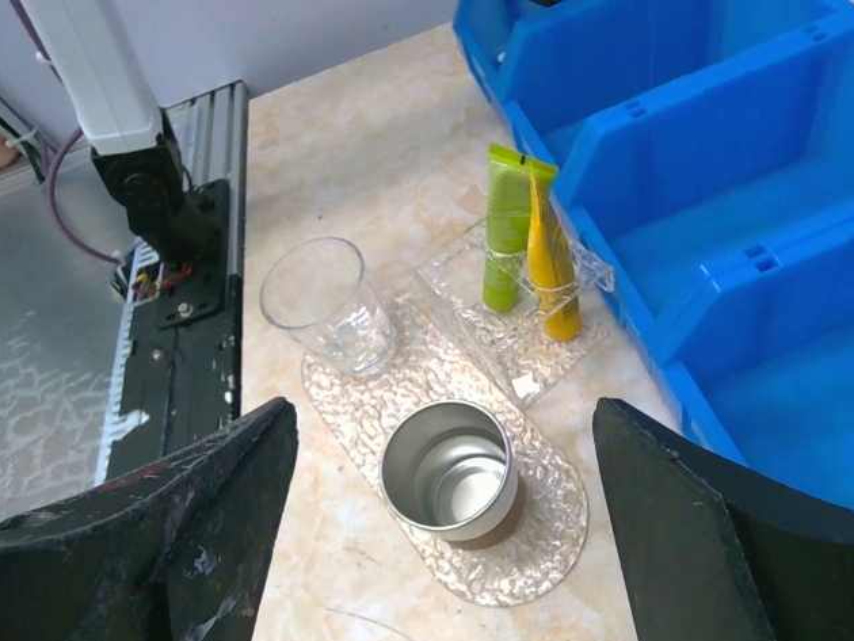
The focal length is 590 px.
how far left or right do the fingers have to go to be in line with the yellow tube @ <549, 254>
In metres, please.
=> Approximately 0.06 m right.
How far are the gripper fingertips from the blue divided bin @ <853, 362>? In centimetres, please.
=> My estimate: 35 cm.
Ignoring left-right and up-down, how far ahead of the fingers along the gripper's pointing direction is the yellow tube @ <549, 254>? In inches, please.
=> About 8 in, forward only.
